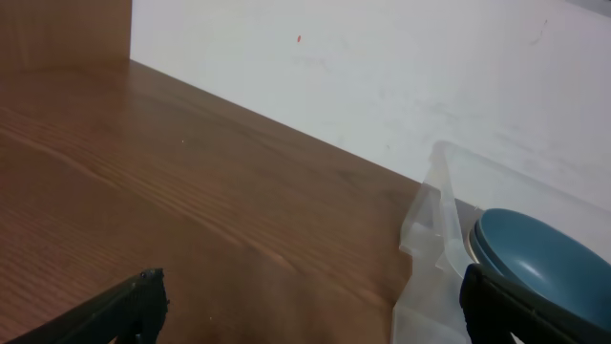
Operator: So how far away from us is the surface at <93, 125> in this picture?
Robot: That's 43.0 cm.
Operator: What's the depth of the white wall at <383, 66> in this frame?
Robot: Its depth is about 55.7 cm.
Operator: Which sits in front relative to the camera, the surface at <598, 94> or the surface at <216, 22>?
Robot: That's the surface at <598, 94>.
